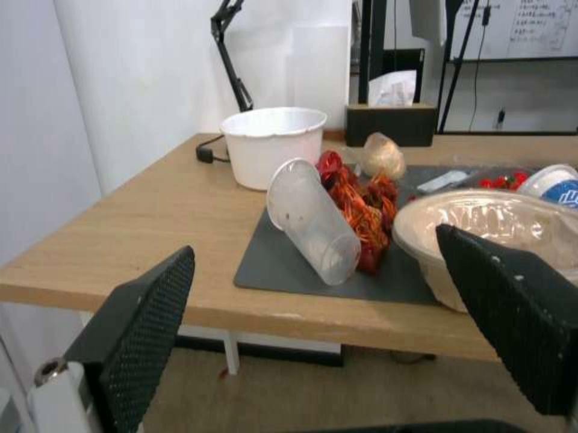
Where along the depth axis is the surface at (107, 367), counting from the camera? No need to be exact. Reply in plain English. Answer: The photo places the surface at (107, 367) at a depth of 7 centimetres.
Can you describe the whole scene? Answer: A light wooden table stands in a room with white walls, with a white tub, a tipped translucent cup, reddish crayfish remains and a covered bowl on and around a dark grey mat. Behind it are a black lamp arm, a tissue box and a whiteboard with writing. Two black gripper jaws reach in from the lower left and the right.
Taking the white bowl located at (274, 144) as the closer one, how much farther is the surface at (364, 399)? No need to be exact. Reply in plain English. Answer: Along the optical axis, the surface at (364, 399) lies beyond the white bowl located at (274, 144) by 58 centimetres.
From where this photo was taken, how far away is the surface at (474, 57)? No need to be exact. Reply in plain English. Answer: Relative to the camera, the surface at (474, 57) sits at a depth of 237 centimetres.
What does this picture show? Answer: A gripper's two dark jaws face a wooden table holding a tipped plastic cup, a pile of red crayfish or their shells, and some bowls.
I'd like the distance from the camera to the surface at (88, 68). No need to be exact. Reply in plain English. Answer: The distance between the lens and the surface at (88, 68) is 94 centimetres.
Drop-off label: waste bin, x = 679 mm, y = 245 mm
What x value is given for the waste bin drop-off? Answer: 679 mm
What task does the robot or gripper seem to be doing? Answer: Clearing a messy table
